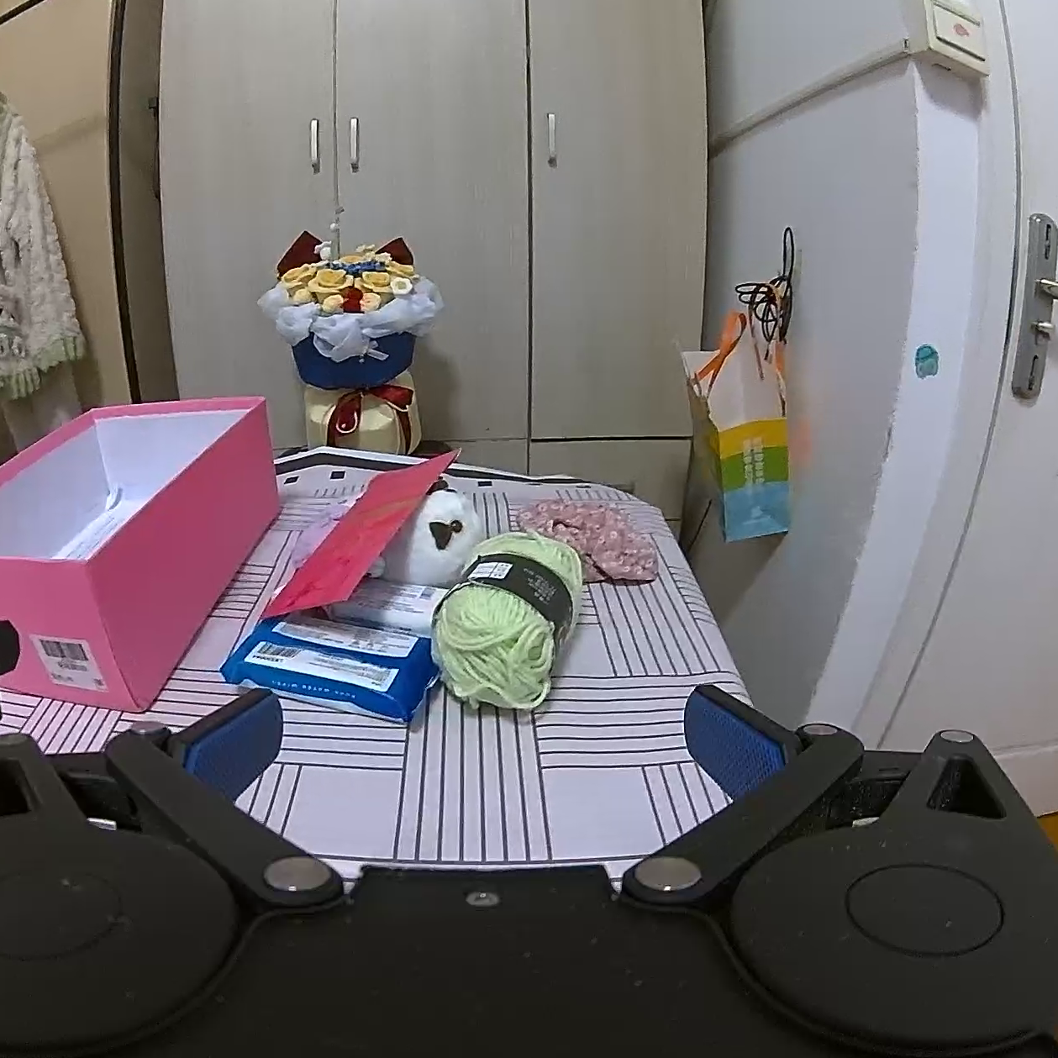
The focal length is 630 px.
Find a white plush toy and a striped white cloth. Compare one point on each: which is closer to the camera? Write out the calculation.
White plush toy: pixel (435, 544), depth ≈ 42.5 cm
Striped white cloth: pixel (594, 776), depth ≈ 30.8 cm
Comparison: 30.8 < 42.5
Answer: striped white cloth
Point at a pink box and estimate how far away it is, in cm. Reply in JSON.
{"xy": [103, 608], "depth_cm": 29.5}
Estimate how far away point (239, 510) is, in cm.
47.6
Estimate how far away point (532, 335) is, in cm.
113.8
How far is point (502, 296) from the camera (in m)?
1.099
